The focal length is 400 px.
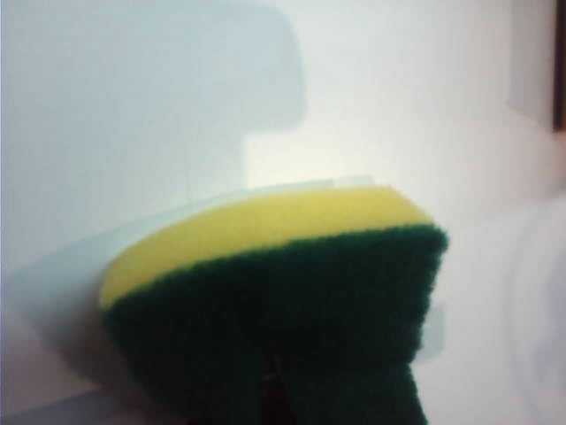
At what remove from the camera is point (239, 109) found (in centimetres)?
9.5

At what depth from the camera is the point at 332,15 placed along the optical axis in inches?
4.08

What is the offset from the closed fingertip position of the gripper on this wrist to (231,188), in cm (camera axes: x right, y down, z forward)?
(-0.5, -4.4, 0.2)

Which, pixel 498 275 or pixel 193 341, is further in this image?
pixel 498 275

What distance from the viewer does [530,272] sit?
16.4cm

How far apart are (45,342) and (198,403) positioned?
0.112 feet

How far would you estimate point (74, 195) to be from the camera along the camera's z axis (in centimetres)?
8.1

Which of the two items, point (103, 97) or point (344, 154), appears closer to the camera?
point (103, 97)

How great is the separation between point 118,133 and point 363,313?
0.06 m

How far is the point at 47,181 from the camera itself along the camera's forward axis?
7.9 centimetres

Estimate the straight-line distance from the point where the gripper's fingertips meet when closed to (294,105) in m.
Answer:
0.07

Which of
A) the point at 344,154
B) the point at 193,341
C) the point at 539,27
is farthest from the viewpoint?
the point at 539,27

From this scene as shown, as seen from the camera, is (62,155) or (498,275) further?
(498,275)

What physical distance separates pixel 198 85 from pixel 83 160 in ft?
0.10

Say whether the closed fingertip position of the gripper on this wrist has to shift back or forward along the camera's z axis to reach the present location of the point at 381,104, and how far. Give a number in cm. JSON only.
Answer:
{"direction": "forward", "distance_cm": 2.1}

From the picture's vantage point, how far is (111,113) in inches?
3.24

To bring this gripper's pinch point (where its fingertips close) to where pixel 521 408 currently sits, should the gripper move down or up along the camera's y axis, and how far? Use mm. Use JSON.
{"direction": "down", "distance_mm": 48}

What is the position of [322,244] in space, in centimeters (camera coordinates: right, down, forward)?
(0.6, 0.6, 8.2)

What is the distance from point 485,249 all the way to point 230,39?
4.52 inches

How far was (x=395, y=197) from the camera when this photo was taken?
120 mm

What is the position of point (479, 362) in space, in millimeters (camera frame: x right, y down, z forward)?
(73, 58, 157)

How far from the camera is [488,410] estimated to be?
0.538 feet

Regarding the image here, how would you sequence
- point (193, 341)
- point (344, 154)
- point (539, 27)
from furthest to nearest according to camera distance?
point (539, 27) > point (344, 154) > point (193, 341)

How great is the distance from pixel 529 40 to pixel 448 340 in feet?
0.36

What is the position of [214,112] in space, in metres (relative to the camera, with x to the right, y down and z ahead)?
(-0.018, -0.023, 0.093)

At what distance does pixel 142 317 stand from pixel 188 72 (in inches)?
2.06

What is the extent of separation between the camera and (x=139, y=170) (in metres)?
0.09
